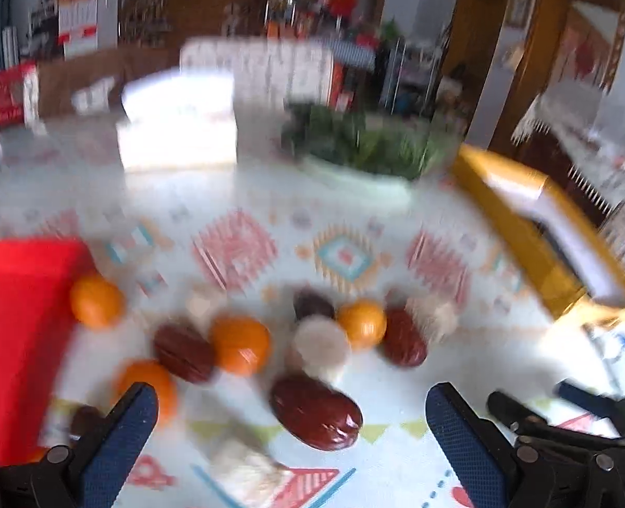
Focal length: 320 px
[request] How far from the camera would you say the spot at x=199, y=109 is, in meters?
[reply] That's 0.338 m.
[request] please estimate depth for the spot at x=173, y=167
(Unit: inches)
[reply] Roughly 13.7 in from the viewpoint.
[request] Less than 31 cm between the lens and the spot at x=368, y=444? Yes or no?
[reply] Yes
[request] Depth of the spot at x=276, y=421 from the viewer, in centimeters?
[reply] 15.8 cm or so.
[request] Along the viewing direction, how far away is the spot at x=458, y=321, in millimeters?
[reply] Roughly 237 mm.
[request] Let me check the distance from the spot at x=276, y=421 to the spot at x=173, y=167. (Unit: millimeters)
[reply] They're about 310 mm apart.
